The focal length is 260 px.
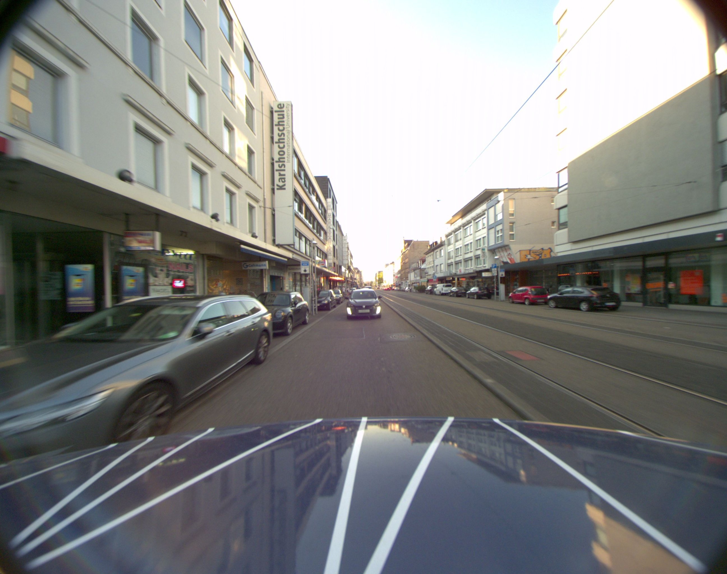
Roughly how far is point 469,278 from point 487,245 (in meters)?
7.48

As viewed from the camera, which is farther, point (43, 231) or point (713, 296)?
point (713, 296)

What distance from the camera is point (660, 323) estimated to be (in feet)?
34.7

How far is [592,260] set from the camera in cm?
1797

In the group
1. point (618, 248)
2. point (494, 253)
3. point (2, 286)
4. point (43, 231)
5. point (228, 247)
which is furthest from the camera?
point (494, 253)

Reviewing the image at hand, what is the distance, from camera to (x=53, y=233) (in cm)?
586

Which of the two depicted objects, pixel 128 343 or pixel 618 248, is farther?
pixel 618 248

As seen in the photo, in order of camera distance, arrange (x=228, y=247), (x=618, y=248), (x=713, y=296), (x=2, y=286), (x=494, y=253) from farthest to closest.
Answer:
(x=494, y=253) → (x=618, y=248) → (x=713, y=296) → (x=228, y=247) → (x=2, y=286)

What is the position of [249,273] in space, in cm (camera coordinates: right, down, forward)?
(-634, -87, 1407)

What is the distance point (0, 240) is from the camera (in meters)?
4.60

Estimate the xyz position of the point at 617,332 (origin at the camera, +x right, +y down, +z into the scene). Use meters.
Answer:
(8.63, 1.46, 8.72)

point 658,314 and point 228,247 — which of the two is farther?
point 658,314

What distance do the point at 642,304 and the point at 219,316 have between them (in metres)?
22.6

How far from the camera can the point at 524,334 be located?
8.04 m

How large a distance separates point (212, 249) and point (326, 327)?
17.8 feet

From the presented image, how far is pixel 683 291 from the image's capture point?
45.1ft

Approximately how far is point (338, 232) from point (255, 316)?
2189 inches

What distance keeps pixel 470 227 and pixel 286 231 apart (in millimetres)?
33423

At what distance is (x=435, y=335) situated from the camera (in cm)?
808

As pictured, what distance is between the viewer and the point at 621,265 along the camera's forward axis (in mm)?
17160

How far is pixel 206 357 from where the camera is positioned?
345cm

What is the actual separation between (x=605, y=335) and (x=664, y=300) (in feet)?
39.3

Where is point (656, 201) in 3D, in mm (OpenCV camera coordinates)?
(16410, -4993, 14365)
